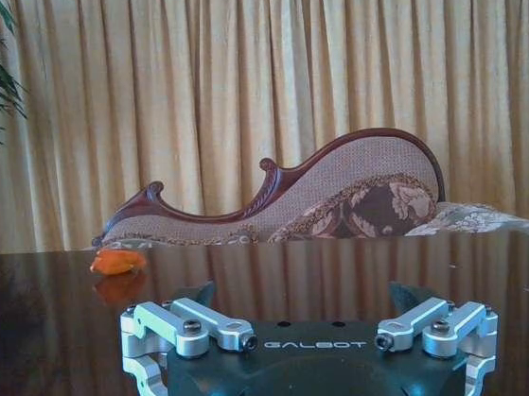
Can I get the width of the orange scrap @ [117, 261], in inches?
1.2 in

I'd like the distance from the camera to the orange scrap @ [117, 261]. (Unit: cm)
45.4 cm

